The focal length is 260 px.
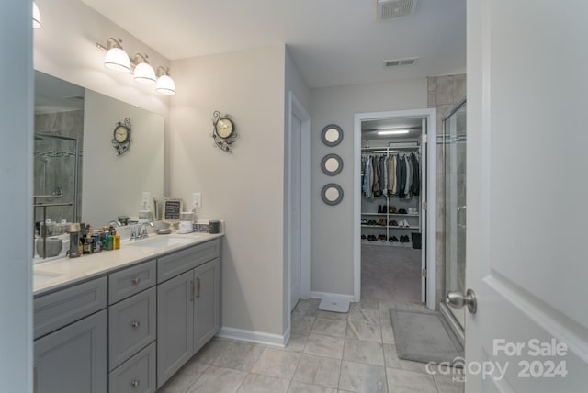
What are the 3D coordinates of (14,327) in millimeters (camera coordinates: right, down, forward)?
(-407, 191, 382)

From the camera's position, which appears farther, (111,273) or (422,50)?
(422,50)

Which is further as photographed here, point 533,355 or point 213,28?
point 213,28

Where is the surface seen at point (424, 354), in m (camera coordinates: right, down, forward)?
(1.04, 1.26, 2.08)

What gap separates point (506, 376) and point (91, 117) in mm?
2432

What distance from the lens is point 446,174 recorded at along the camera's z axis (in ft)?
9.44

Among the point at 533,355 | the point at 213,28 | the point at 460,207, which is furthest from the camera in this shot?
the point at 460,207

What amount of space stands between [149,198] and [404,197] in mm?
5276

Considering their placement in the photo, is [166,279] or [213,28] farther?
[213,28]

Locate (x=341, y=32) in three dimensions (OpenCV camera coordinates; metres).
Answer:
(0.38, -1.32, 2.11)

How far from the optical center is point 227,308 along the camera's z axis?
235 centimetres

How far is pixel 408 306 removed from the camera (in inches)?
119

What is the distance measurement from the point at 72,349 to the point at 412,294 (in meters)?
3.40

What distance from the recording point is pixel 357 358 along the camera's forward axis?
2057 millimetres

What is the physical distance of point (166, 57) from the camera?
2.47 meters

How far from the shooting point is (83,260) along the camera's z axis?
1.49m

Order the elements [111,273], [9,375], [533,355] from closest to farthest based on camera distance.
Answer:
[9,375] < [533,355] < [111,273]

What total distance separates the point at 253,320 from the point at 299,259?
1037 mm

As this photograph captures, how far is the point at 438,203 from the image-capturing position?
2938 mm

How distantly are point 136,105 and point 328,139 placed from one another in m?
2.02

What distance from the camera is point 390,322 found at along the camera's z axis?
2.62 meters

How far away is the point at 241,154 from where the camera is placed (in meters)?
2.33

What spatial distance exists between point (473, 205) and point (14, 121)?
100 cm
